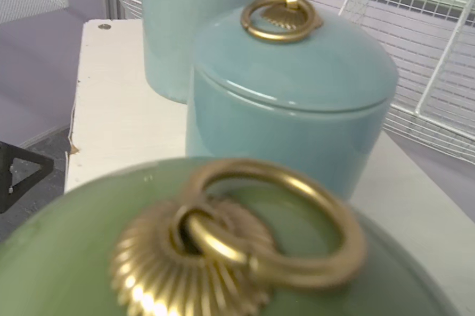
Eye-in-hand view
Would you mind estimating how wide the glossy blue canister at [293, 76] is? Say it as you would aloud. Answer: sixty-four millimetres
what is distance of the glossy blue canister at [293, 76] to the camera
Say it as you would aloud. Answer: one hundred eight millimetres
